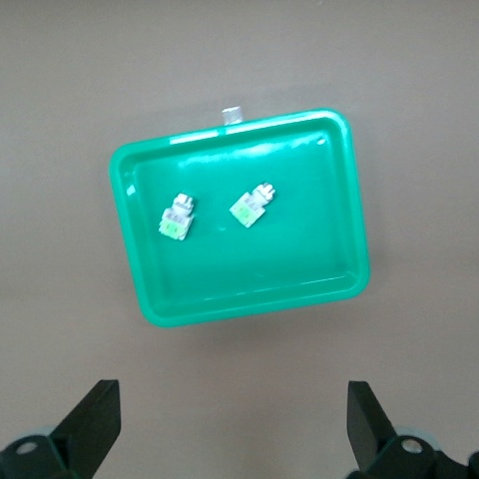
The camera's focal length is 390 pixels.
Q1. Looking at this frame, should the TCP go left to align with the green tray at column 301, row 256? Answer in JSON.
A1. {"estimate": false}

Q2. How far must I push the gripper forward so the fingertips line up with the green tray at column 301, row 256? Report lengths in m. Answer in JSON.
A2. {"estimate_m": 0.408}

